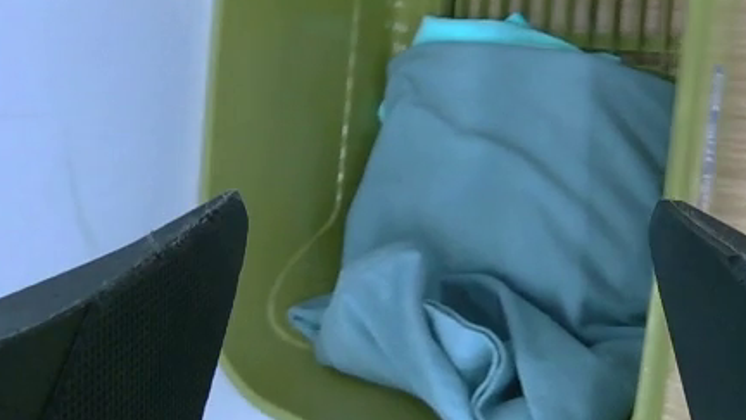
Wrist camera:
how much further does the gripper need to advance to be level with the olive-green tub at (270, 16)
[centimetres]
22.4 centimetres
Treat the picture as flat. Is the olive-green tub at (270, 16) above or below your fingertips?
above
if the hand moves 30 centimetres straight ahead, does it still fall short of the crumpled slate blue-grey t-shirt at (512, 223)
no
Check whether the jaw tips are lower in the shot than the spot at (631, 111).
yes
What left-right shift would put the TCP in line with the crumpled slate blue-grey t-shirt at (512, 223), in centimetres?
right by 2.8 centimetres
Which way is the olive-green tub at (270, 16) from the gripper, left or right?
left
